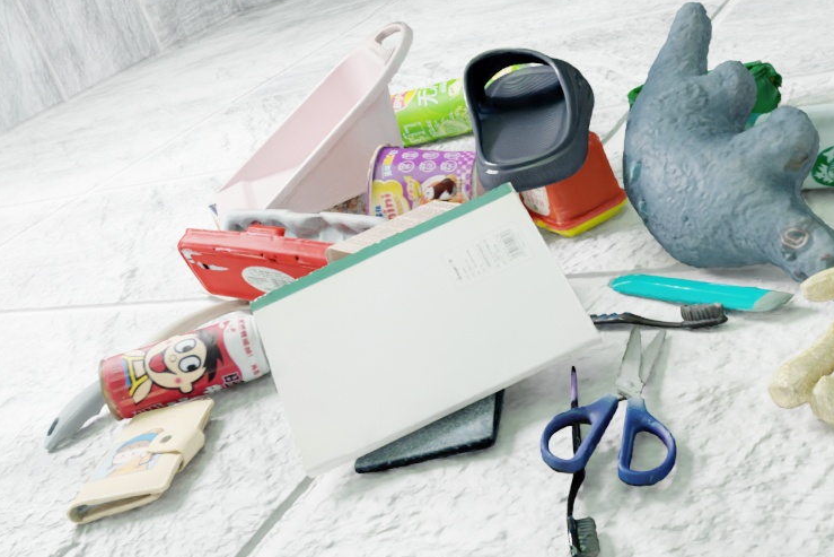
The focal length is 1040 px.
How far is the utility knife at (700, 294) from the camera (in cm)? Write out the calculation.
Opposite edges: (610, 283), (784, 303)
Actual span across the view ≈ 12.3 cm
Span in the image = √((784 - 610)² + (303 - 283)²) = 175 px
Distance = focal length · actual span / span in the image = 1040 · 12.3 / 175 = 73.1 cm
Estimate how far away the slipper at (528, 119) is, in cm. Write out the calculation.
Opposite edges: (523, 48), (523, 191)
Actual span across the view ≈ 12.2 cm
Span in the image = 191 - 48 = 143 px
Distance = focal length · actual span / span in the image = 1040 · 12.2 / 143 = 88.7 cm
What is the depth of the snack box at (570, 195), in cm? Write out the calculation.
Opposite edges: (533, 220), (606, 154)
Actual span across the view ≈ 8.6 cm
Span in the image = √((606 - 533)² + (220 - 154)²) = 98 px
Distance = focal length · actual span / span in the image = 1040 · 8.6 / 98 = 91.3 cm
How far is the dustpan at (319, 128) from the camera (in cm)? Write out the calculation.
Opposite edges: (404, 22), (217, 220)
Actual span across the view ≈ 29.0 cm
Span in the image = √((404 - 217)² + (220 - 22)²) = 272 px
Distance = focal length · actual span / span in the image = 1040 · 29.0 / 272 = 110.9 cm
